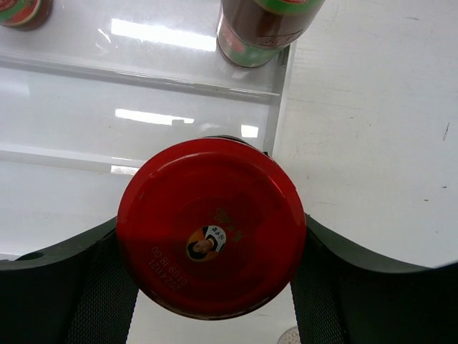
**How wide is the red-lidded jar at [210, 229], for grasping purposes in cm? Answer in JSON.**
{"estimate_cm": 6.4}

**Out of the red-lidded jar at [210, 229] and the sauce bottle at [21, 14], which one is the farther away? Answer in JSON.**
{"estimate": "sauce bottle"}

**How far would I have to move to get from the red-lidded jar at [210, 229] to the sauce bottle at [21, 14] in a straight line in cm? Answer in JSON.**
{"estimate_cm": 22.3}

